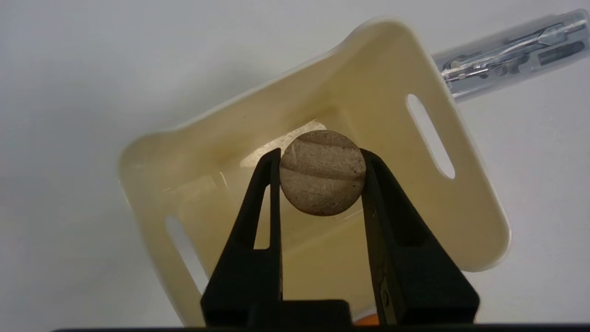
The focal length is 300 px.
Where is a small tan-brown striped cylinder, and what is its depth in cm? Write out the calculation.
Location: (323, 172)
Edges: (279, 172), (366, 172)
Span in pixels = 366 - 279 = 87 px
True span ≈ 3.2 cm
Distance = focal length × true span / span in pixels = 300 × 3.2 / 87 = 11.0 cm
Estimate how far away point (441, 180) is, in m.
0.130
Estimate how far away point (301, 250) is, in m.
0.228
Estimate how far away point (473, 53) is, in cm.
22.0
